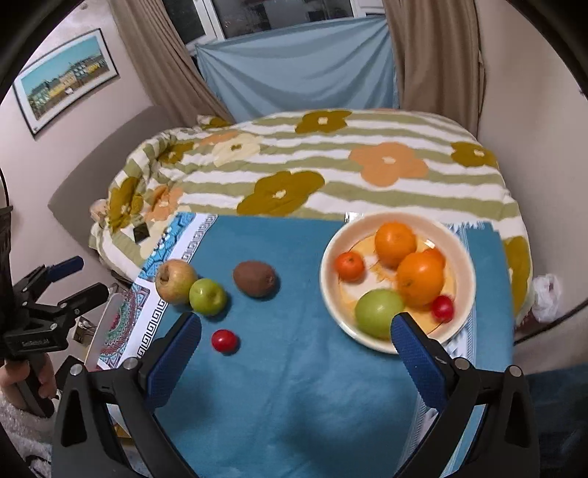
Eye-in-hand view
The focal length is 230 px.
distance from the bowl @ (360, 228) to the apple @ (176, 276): 27.2 cm
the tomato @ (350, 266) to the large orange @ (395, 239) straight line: 6.5 cm
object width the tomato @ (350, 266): 3.6 cm
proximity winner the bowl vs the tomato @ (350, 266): The tomato
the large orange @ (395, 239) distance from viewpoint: 25.7 cm
